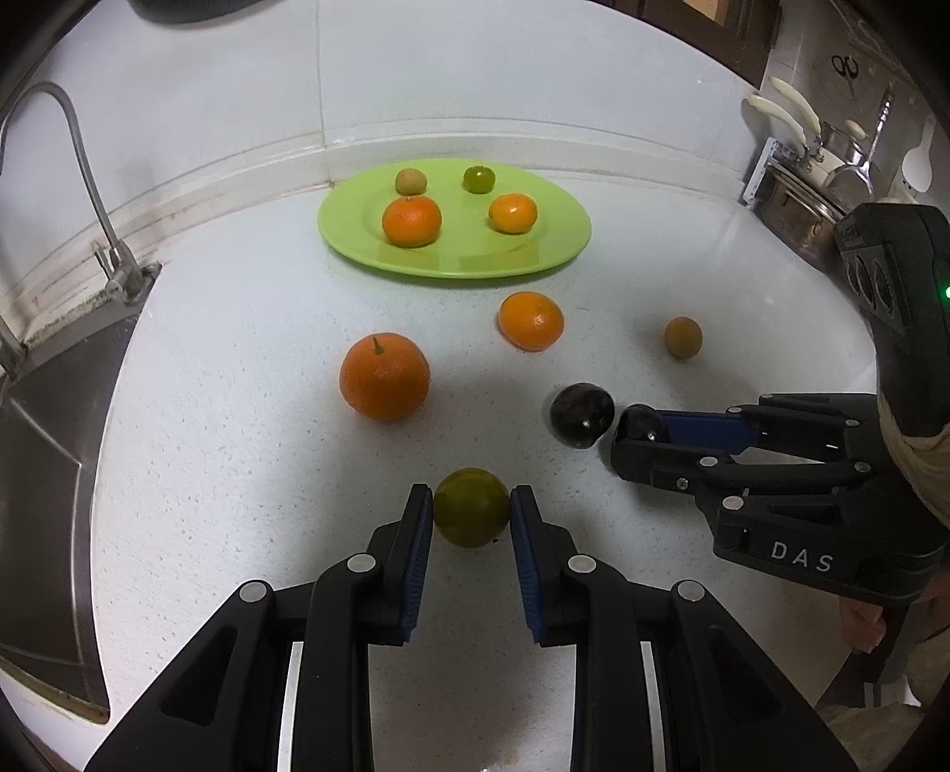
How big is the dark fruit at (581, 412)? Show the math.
True span ≈ 2.6 cm
Edges: (560, 392), (602, 433)
Apparent span = sqrt((602 - 560)^2 + (433 - 392)^2) = 59 px
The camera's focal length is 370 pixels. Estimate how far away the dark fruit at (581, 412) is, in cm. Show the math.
Distance = focal length * true span / apparent span = 370 * 2.6 / 59 = 16.3 cm
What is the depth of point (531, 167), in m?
0.371
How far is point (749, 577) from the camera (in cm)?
13.0
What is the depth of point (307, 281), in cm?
22.1
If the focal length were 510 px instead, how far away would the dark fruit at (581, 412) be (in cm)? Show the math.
Distance = focal length * true span / apparent span = 510 * 2.6 / 59 = 22.5 cm
